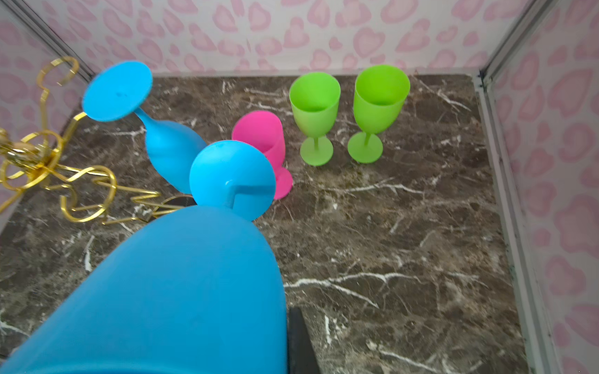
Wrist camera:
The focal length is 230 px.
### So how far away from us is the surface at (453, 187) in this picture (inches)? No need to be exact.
19 in

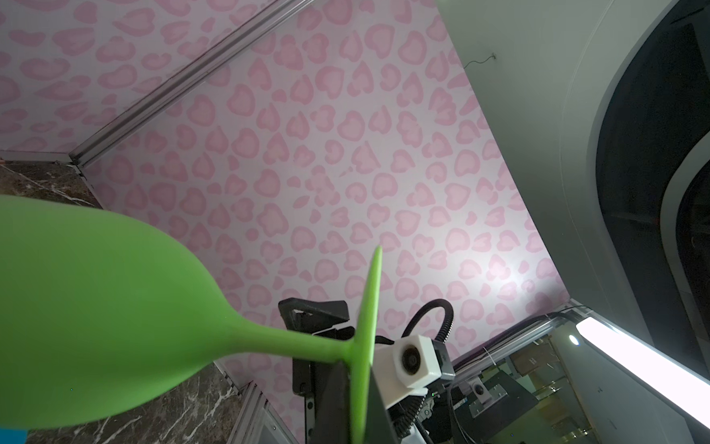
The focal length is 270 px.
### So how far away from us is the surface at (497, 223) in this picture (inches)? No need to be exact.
30 in

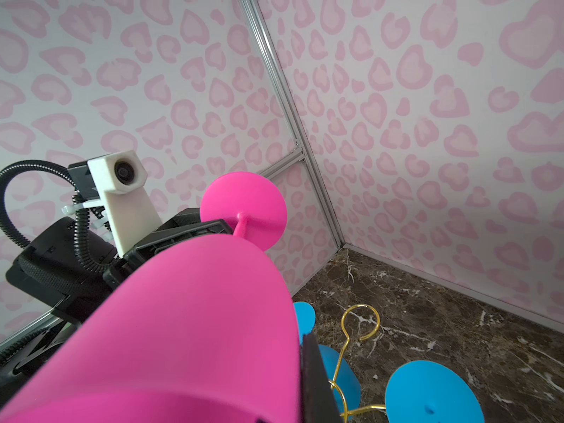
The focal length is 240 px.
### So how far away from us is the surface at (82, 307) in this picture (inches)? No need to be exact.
10 in

